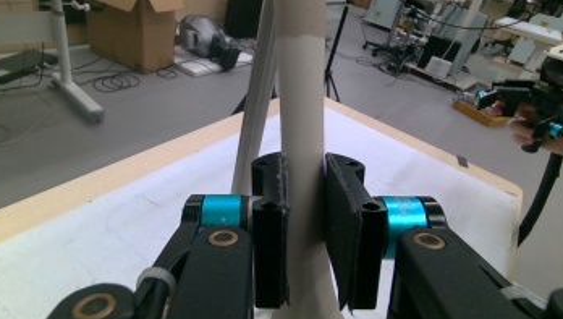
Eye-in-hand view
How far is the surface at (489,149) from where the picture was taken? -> It's about 99 inches away.
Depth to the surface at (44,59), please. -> Roughly 81 inches from the viewpoint.
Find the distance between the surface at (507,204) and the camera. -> I'd estimate 27 inches.
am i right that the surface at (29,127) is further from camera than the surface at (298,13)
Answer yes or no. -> yes
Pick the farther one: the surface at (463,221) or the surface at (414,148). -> The surface at (414,148) is further away.
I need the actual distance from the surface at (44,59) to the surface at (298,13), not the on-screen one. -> roughly 98 inches
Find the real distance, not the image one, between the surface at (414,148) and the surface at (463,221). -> ~10 inches
